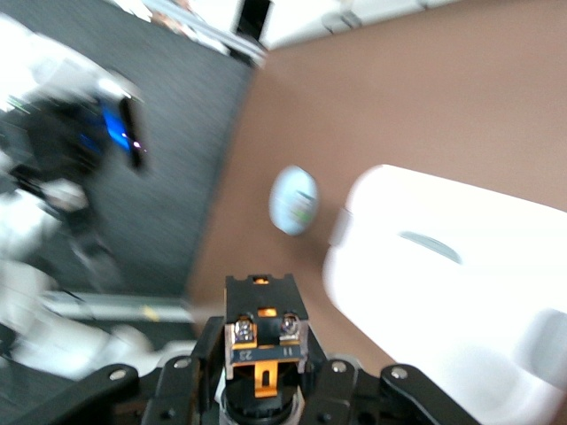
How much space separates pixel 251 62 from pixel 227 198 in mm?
606

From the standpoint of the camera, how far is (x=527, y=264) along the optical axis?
0.334 m

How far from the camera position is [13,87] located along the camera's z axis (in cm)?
28.7

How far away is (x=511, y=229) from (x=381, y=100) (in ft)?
1.641

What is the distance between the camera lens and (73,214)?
1.088 ft

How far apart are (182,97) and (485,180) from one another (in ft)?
4.036

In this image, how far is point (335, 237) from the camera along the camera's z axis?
0.573m

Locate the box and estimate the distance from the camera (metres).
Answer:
(461, 301), 0.381 metres

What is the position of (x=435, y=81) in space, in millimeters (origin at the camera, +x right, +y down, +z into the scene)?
(289, -258, 658)

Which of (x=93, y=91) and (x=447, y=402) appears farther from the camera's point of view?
(x=93, y=91)

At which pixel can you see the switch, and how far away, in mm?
[263, 340], 123 mm

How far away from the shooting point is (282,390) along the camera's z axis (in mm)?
124

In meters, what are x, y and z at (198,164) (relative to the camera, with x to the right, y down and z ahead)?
(-0.388, -0.221, 1.518)

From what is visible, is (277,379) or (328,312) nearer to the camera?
(277,379)

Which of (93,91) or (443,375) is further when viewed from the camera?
(443,375)

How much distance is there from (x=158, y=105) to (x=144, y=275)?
0.748 meters

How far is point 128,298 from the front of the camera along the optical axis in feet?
4.876

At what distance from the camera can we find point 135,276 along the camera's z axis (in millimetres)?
1532

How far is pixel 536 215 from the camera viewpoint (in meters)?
0.337
